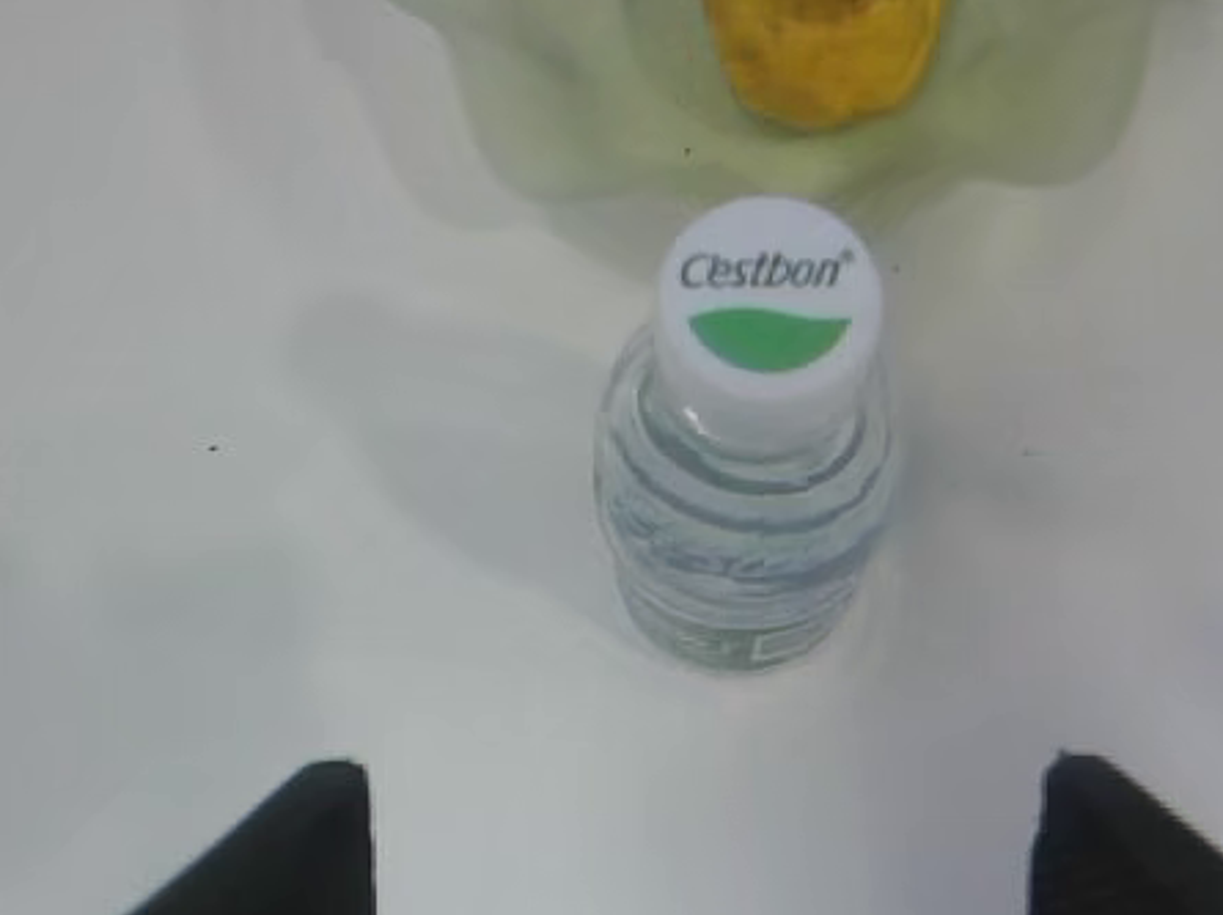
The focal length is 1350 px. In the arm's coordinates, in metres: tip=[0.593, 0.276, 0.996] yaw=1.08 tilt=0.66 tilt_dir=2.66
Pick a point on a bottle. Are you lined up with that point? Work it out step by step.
Bottle: at (746, 468)
Spot straight below the gripper: (692, 889)
Gap right in the picture ~ 0.006 m
Gap up in the picture ~ 0.058 m
Picture right, in the arm's axes = (cos(yaw), sin(yaw)) = (cos(1.08), sin(1.08)) = (0.471, 0.882)
Picture up, in the arm's axes = (-sin(yaw), cos(yaw)) = (-0.882, 0.471)
Move = gap right * picture right + gap up * picture up = 0.006 * (0.471, 0.882) + 0.058 * (-0.882, 0.471) = (-0.048, 0.033) m
New position = tip + move = (0.593, 0.276) + (-0.048, 0.033) = (0.545, 0.309) m
Distance to move = sqrt((-0.048)**2 + 0.033**2) = 0.058 m
Lined up (within 0.02 m)? 0.058 >= 0.02, so no
